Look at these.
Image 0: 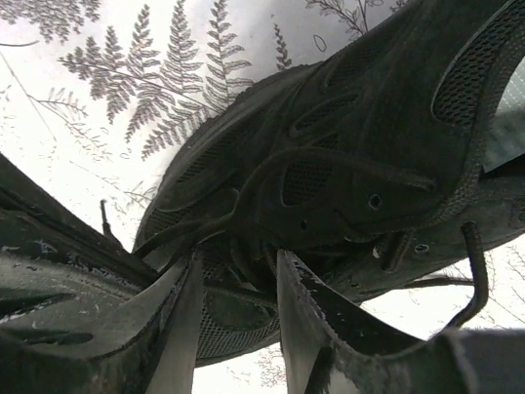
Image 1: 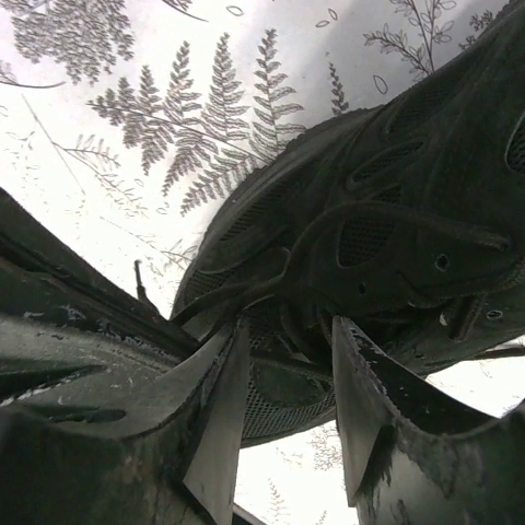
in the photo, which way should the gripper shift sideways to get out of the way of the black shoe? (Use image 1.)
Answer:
Left
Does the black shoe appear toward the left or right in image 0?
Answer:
Right
